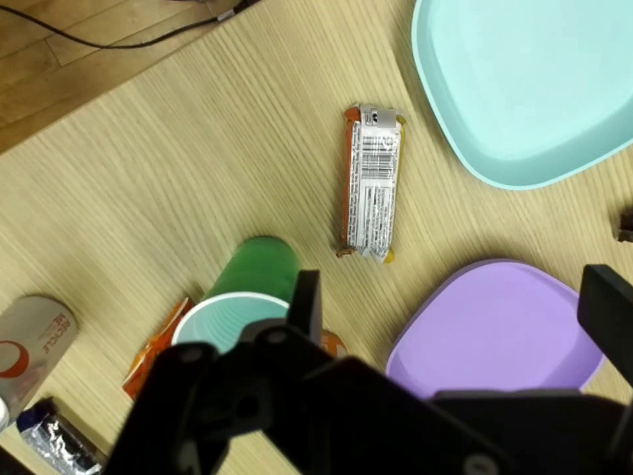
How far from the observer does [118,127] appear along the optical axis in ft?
1.212

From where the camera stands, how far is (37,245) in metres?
0.408

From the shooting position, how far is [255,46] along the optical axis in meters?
0.345

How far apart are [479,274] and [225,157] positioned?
9.37 inches

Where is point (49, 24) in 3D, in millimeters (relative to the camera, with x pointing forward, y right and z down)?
(1017, -534, -429)

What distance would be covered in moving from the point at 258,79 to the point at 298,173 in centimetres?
7.6

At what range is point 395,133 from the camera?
344mm

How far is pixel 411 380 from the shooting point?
462 mm

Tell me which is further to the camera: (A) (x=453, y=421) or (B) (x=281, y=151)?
(B) (x=281, y=151)

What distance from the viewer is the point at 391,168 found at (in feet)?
1.165

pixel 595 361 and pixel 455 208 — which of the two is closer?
pixel 455 208

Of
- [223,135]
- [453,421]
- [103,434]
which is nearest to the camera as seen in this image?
[453,421]

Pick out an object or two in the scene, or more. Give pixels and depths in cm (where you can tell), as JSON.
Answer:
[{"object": "silver-and-orange snack bar", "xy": [374, 185], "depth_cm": 36.0}, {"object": "green cup", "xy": [260, 268], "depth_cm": 33.7}, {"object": "purple plate", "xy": [494, 329], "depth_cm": 44.5}, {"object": "teal plate", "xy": [540, 80], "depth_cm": 35.1}, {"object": "orange can", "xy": [333, 343]}]

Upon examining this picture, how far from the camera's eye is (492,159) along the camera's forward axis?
1.226 feet

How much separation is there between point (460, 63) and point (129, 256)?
0.304 metres

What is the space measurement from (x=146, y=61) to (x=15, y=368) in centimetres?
84.0

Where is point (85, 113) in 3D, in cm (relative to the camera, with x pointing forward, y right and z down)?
(36.5, -16.7, -9.0)

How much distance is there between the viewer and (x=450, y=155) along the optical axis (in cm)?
37.7
